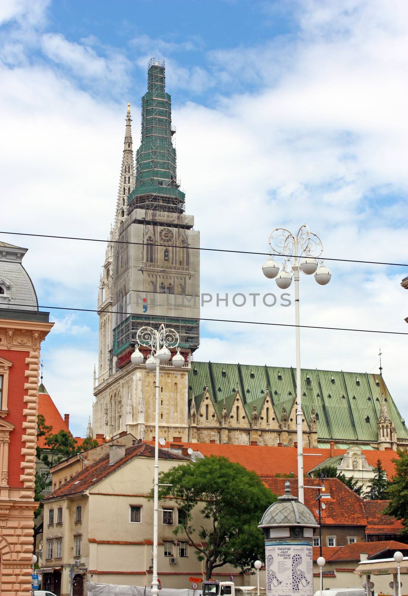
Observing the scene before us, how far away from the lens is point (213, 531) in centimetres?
5194

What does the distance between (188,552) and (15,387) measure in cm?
2124

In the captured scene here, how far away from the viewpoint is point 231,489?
52281 mm

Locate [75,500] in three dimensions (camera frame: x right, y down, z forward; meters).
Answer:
(-7.46, 11.73, 54.06)

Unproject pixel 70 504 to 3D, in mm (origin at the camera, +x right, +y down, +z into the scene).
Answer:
(-7806, 12073, 54656)

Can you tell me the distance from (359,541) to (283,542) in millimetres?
42758

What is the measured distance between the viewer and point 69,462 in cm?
7106

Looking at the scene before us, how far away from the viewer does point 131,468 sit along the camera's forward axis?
53594mm

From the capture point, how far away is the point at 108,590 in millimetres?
46406

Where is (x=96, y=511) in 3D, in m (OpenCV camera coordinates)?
(-5.93, 11.75, 51.44)

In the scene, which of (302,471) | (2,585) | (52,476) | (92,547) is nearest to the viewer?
(302,471)

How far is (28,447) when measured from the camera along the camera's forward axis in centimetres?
3619

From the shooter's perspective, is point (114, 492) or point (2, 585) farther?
point (114, 492)

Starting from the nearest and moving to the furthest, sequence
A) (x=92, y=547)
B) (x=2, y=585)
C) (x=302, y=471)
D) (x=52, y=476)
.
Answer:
(x=302, y=471) < (x=2, y=585) < (x=92, y=547) < (x=52, y=476)

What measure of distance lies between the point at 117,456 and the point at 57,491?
14.3ft

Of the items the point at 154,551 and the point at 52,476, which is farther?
the point at 52,476

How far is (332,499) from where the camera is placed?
62.5 metres

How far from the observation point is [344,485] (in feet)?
214

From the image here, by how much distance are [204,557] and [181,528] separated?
83.9 inches

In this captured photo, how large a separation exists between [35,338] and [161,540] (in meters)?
20.4

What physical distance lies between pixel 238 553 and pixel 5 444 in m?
20.1

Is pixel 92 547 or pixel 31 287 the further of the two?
pixel 92 547

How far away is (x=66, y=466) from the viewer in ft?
236
